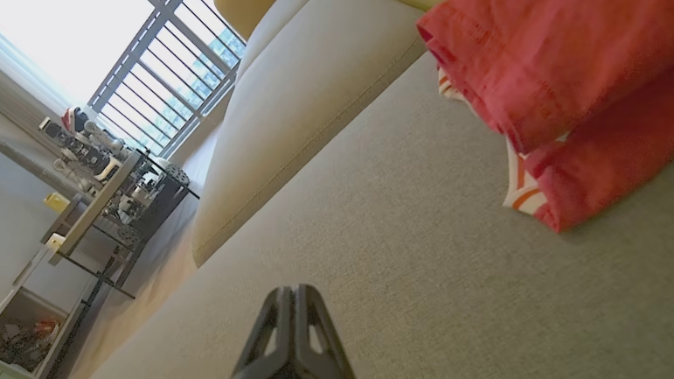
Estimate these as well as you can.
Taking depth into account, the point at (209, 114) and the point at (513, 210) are 163.0 inches apart.
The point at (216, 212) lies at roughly 29.4 inches from the camera.
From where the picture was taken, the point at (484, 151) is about 10.2 inches away.
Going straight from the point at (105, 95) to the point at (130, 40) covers 22.8 inches.
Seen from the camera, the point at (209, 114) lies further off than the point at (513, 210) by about 152.4 inches.
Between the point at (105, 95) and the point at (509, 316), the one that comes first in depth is the point at (509, 316).
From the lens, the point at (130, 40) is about 154.5 inches away.
